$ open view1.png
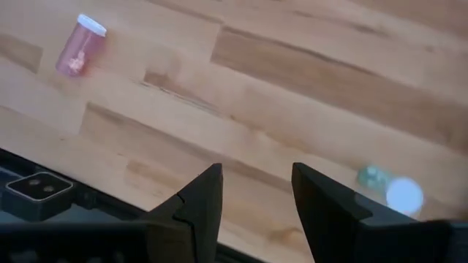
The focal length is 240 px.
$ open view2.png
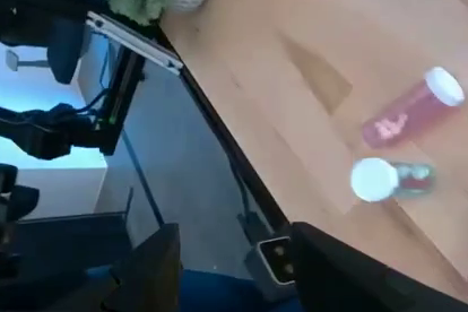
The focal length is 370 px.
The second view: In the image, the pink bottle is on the right.
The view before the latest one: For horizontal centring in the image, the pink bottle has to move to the right.
